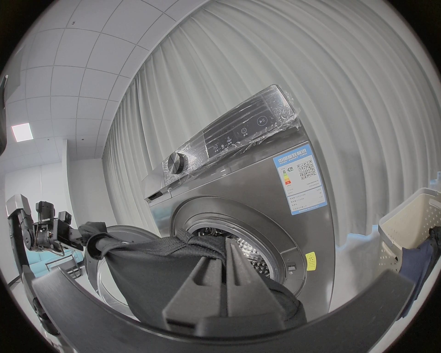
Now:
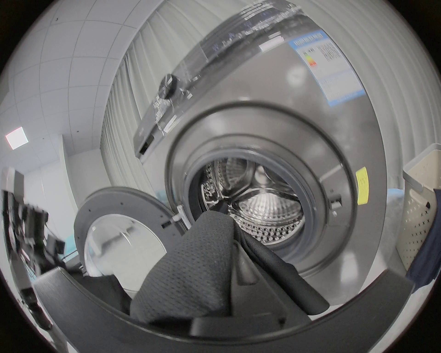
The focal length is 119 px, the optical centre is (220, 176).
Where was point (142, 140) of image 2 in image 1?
[152, 191]
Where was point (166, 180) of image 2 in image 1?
[170, 227]
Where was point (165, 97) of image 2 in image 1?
[174, 172]
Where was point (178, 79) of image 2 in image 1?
[185, 161]
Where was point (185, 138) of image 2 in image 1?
[188, 205]
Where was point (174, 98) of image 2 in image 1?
[181, 176]
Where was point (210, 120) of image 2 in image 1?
[207, 201]
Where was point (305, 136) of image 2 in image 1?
[271, 228]
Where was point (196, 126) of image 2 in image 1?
[197, 201]
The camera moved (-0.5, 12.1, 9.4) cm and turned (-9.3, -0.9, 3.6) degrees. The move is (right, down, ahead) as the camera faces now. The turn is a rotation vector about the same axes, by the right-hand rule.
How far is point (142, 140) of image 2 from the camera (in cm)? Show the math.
Match in image 1: (152, 191)
Lens distortion: too large to triangulate
Depth by eye ≈ 32.4 cm
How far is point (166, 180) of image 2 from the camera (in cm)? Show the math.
Match in image 1: (170, 227)
Lens distortion: too large to triangulate
Depth by eye ≈ 34.4 cm
